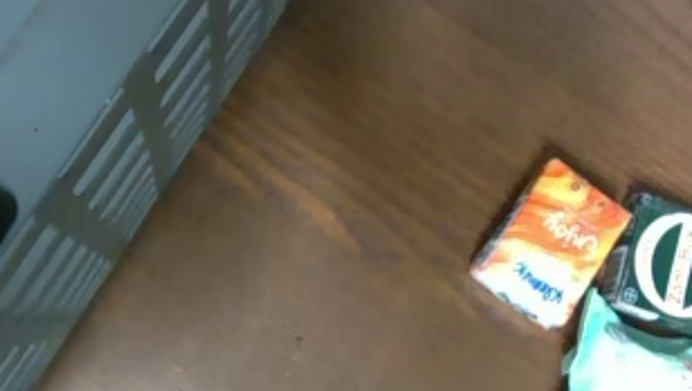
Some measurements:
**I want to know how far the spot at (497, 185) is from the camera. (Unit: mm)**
400

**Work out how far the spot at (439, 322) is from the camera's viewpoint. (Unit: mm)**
380

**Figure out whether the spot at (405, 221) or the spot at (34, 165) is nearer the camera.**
spot at (34, 165)

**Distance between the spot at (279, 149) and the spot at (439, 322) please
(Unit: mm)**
124

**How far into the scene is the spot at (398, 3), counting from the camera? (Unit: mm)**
415

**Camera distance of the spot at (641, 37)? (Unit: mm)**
430

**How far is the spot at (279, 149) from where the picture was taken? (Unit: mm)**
390

